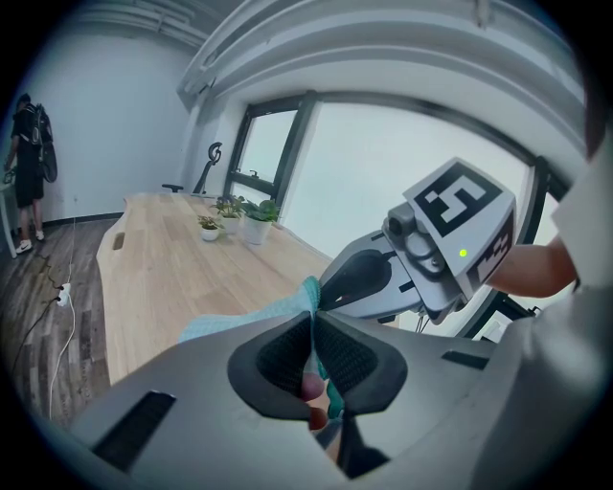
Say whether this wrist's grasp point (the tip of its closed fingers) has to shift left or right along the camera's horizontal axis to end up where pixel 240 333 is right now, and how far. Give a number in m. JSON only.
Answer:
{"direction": "left", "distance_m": 0.045}

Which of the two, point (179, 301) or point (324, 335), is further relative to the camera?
point (179, 301)

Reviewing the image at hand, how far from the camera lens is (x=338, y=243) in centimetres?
104.2

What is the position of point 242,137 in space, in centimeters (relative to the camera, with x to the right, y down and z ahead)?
(-78.4, -125.5, 139.8)

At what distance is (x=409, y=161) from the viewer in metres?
0.705

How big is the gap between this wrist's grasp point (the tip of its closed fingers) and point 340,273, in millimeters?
55

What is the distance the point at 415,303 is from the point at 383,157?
3.250 ft

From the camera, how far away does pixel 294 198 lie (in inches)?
47.21

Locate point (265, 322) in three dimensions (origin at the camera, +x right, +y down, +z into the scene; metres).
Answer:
(-0.028, 0.051, 0.084)

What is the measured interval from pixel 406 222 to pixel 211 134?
2143 mm

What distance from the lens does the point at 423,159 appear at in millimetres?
655

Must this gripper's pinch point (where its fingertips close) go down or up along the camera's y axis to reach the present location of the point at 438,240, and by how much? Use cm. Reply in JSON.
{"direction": "up", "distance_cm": 5.5}

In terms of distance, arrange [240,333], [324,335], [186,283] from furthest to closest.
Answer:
[186,283], [324,335], [240,333]

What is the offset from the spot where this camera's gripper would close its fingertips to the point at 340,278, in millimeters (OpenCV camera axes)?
(26, -15, 43)

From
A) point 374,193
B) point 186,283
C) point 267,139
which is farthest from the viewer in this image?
point 267,139

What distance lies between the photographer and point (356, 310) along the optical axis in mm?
118

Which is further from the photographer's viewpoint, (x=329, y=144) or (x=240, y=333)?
(x=329, y=144)

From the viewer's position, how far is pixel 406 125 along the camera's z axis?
0.659 meters

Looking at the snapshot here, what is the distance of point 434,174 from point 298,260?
0.461 metres

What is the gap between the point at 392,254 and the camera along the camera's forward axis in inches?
5.11

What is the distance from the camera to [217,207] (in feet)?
1.565

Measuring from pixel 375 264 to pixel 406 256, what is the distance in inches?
1.47

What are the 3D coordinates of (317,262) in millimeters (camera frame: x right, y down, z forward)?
(32, 76, 552)

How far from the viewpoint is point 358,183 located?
89.9 centimetres

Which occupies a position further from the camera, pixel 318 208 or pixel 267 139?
pixel 267 139

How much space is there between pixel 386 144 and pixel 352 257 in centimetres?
99.0

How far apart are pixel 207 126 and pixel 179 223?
1.925m
